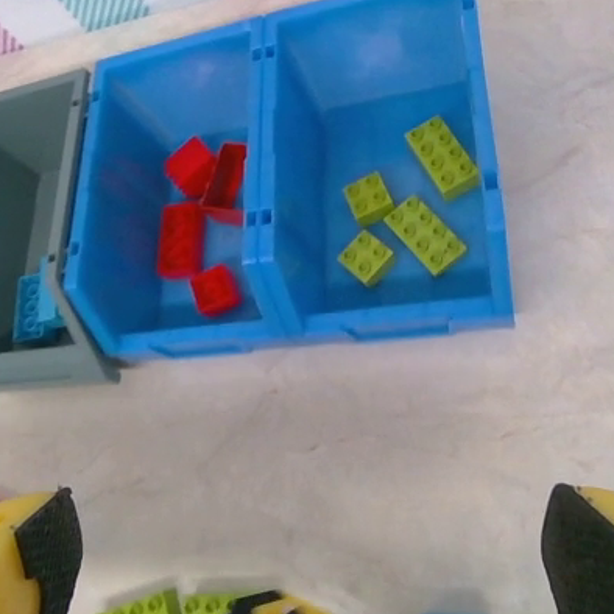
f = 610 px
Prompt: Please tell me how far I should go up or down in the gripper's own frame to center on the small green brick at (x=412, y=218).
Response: down 8.7 cm

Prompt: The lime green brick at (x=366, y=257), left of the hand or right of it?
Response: right

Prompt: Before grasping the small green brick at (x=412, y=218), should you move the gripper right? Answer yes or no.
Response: yes

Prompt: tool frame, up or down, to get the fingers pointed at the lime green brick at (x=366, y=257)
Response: down

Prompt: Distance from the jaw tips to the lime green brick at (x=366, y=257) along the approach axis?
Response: 36.1 cm

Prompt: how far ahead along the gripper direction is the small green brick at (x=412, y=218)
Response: 38.2 cm

